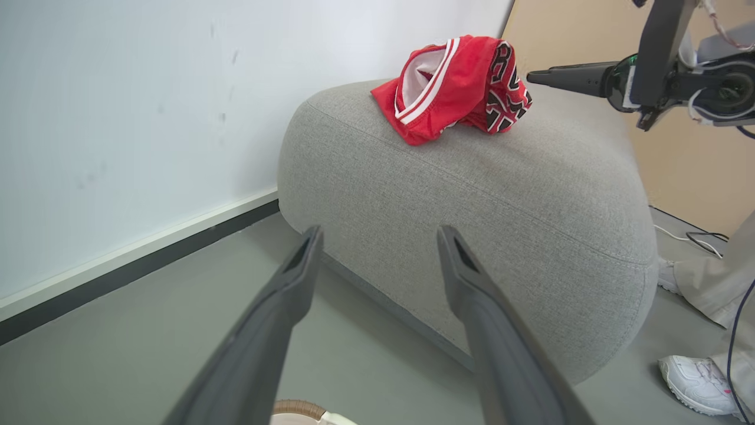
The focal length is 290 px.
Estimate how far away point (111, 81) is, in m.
0.338
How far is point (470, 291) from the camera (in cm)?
9.5
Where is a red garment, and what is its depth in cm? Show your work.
Position in the image: (457, 86)
Edges: (384, 113), (517, 73)
Span in pixels = √((517 − 384)² + (113 − 73)²) = 139 px
Actual span ≈ 16.7 cm
Distance = focal length × actual span ÷ span in pixels = 290 × 16.7 ÷ 139 = 34.8 cm
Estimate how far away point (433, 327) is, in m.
0.424
